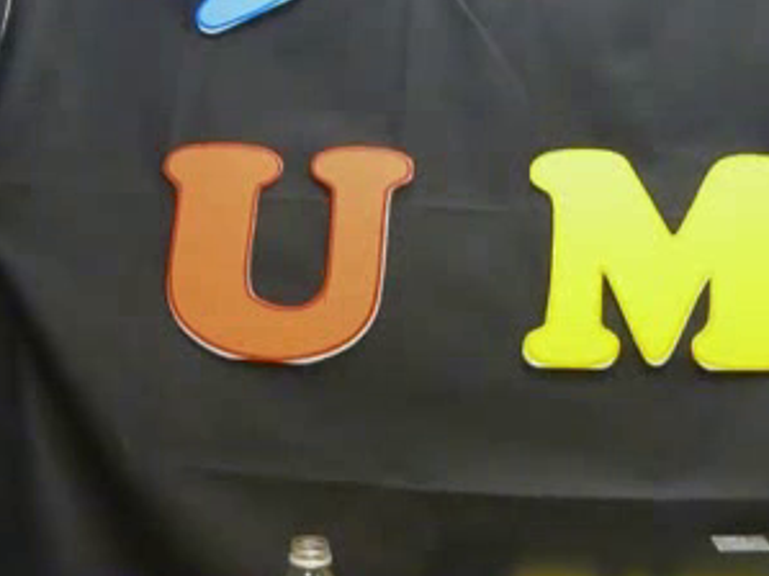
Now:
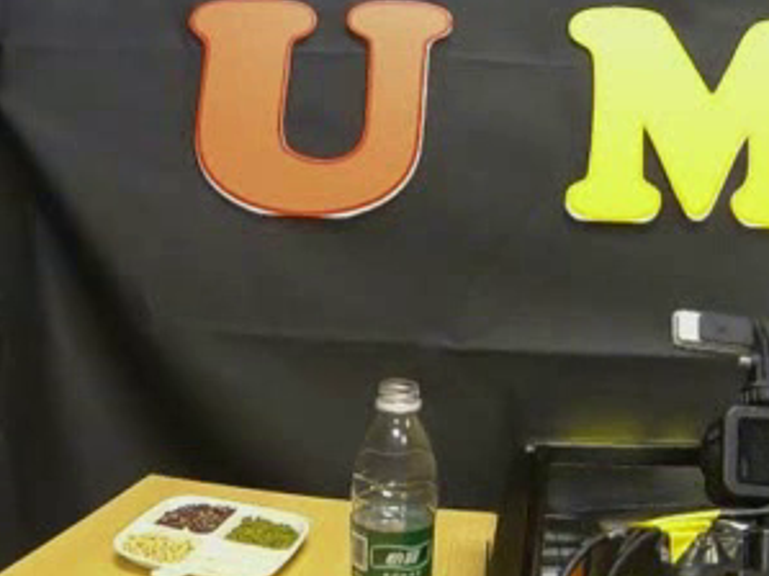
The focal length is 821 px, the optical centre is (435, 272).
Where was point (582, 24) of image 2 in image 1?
[542, 167]
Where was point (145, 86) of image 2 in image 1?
[121, 227]
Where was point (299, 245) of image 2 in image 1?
[265, 388]
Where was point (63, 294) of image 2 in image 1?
[42, 421]
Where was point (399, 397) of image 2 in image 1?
[311, 554]
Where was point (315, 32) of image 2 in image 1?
[281, 179]
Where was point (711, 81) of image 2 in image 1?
[672, 222]
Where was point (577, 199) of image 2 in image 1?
[535, 346]
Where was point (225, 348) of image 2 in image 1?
[192, 481]
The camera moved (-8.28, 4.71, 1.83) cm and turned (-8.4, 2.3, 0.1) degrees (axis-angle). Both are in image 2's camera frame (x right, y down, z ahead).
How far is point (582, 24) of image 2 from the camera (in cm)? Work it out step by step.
In image 1: (542, 167)
Lens distortion: too large to triangulate
Depth by eye ≈ 90.9 cm
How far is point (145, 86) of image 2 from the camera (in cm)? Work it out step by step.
In image 1: (121, 227)
Lens distortion: too large to triangulate
Depth by eye ≈ 90.6 cm
